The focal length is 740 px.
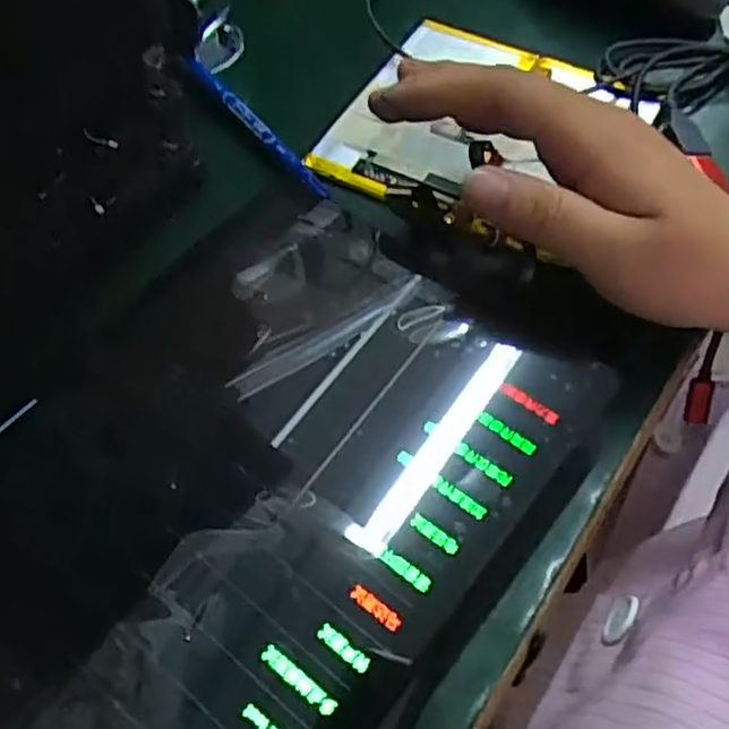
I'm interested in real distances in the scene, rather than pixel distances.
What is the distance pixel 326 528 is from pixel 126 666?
6.5 cm

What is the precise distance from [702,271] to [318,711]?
176 millimetres

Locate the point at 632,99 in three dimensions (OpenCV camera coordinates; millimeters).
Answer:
(130, -129, 358)

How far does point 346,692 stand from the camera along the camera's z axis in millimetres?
194

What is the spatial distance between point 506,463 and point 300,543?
6.8 cm

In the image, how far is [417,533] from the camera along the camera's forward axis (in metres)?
0.22

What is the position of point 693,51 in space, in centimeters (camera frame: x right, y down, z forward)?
(16.6, -15.8, 37.4)

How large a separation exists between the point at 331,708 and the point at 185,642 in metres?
0.04

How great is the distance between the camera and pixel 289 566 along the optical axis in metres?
0.21

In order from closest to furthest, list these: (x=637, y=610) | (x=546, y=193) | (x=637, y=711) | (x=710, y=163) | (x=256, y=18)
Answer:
(x=637, y=711) < (x=546, y=193) < (x=637, y=610) < (x=710, y=163) < (x=256, y=18)

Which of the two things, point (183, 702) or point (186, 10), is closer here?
point (183, 702)

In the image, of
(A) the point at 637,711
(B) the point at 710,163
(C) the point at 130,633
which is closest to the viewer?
(A) the point at 637,711

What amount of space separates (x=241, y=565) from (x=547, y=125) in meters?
0.17

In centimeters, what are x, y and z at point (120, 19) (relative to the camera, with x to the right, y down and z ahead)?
(-9.2, -13.0, 27.9)

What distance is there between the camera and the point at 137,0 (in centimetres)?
27.7

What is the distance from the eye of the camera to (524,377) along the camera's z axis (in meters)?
0.24

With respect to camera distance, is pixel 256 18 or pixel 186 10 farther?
pixel 256 18

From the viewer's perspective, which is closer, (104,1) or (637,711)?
(637,711)

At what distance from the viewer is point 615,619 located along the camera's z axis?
0.908 ft

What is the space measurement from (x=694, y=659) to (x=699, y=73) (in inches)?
11.43

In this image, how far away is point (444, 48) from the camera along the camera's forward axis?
1.310 feet

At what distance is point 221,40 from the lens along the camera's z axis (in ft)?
1.30

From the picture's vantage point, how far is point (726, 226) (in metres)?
0.24
